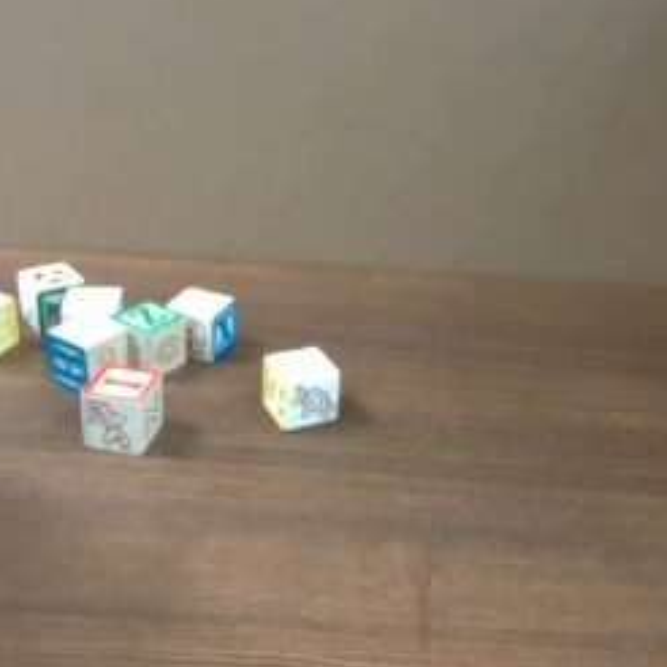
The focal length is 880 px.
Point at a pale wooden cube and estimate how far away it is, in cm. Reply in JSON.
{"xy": [299, 375], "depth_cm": 44.0}
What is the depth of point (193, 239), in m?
0.64
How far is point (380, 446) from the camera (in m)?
0.44
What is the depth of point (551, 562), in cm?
37.3
